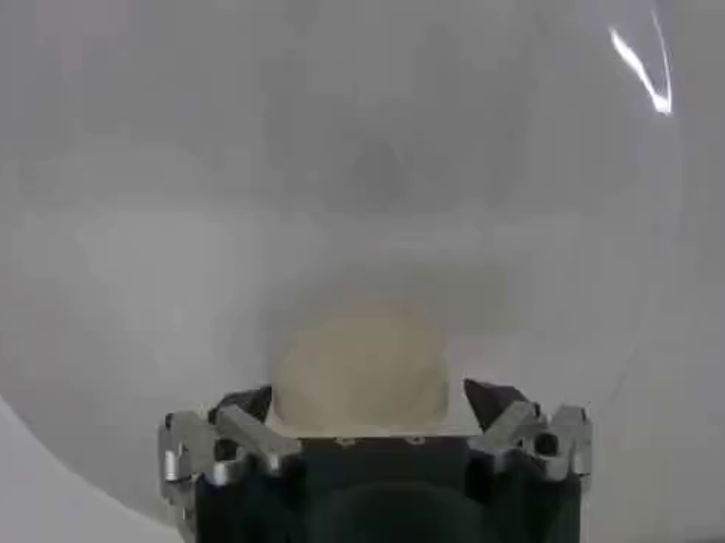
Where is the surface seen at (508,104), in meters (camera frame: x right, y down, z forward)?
(0.066, -0.076, 0.220)

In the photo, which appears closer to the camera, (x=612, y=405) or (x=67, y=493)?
(x=67, y=493)

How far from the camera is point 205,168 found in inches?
7.66

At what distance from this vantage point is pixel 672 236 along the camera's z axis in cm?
25.2

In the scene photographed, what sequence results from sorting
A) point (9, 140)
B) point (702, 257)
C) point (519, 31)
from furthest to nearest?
point (702, 257) → point (519, 31) → point (9, 140)

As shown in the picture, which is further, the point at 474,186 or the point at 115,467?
the point at 474,186

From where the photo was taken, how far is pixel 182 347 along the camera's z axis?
7.98 inches

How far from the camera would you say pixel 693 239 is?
0.876ft

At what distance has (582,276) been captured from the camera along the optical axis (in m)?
0.24

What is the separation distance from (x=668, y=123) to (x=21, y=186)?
0.921ft

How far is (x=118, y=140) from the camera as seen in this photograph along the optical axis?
0.601 feet

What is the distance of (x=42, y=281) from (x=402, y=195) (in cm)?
15.1

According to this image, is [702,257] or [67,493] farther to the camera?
[702,257]

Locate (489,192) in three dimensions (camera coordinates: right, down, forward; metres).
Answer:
(0.059, -0.037, 0.226)

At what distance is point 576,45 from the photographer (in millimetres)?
216

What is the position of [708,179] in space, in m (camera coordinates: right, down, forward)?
(0.184, -0.049, 0.262)

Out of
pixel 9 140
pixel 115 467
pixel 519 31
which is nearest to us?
pixel 9 140

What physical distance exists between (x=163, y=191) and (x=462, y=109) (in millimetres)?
133

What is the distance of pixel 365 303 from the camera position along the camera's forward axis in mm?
217

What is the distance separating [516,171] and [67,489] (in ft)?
0.82

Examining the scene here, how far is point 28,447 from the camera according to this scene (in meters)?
0.20

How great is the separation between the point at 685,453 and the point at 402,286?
22.2 cm

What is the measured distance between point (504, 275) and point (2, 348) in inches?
8.48
